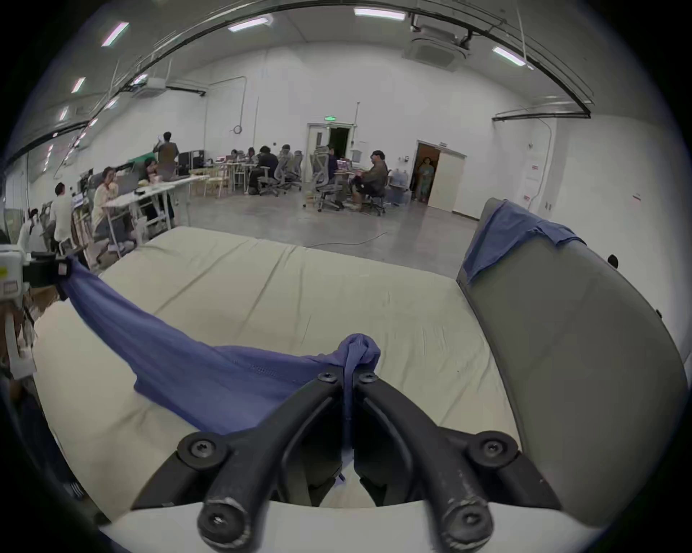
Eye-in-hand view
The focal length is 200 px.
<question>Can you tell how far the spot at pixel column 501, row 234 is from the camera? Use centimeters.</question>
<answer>65</answer>
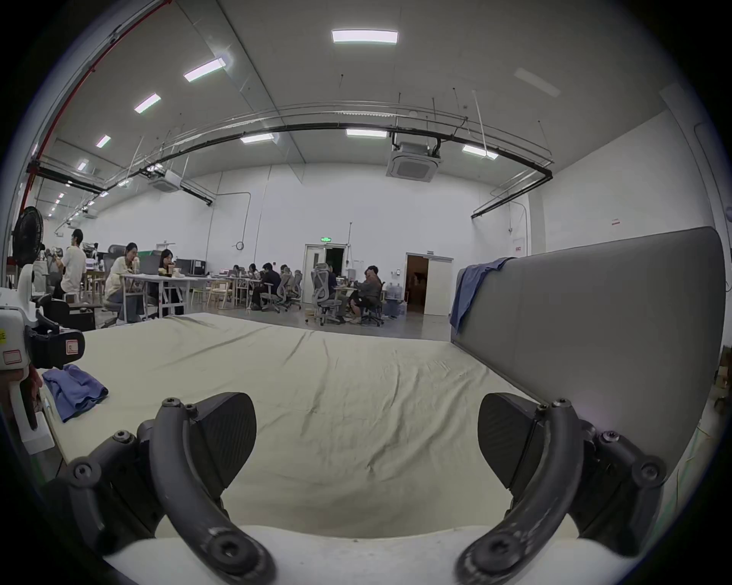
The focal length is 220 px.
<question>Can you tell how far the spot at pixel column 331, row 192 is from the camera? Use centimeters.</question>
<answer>715</answer>
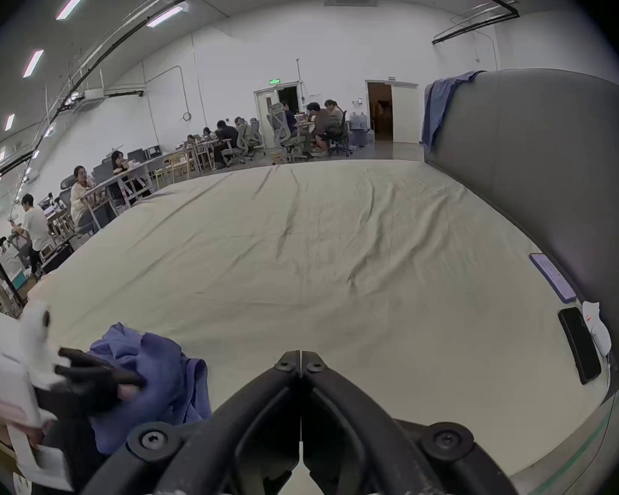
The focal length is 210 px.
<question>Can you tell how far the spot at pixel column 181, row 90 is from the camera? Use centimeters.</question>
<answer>535</answer>
